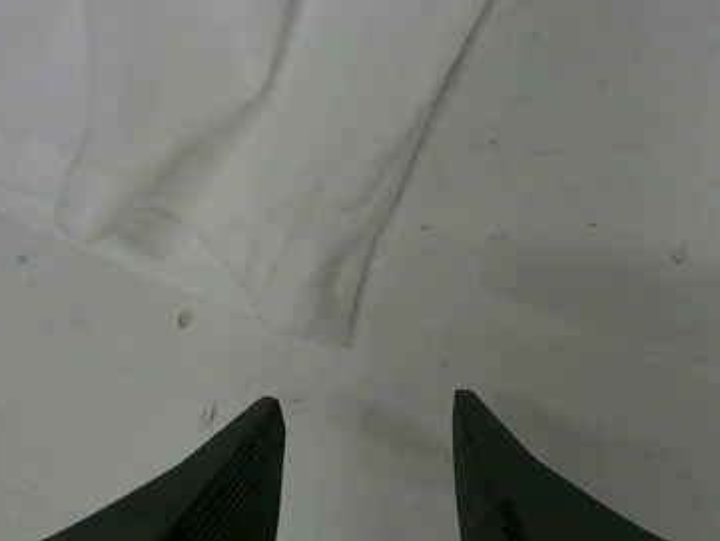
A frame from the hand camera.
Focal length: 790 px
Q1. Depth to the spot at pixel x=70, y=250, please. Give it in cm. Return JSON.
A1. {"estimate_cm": 23.9}

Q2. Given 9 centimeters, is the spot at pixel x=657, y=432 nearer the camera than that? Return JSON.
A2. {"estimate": false}

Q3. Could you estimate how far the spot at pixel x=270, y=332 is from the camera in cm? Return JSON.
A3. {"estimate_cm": 20.0}

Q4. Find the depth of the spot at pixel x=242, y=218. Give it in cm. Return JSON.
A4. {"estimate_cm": 20.3}

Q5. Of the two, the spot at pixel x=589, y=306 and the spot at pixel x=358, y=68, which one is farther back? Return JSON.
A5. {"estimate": "spot at pixel x=358, y=68"}

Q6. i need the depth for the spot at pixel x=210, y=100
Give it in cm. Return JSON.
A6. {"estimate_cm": 20.6}

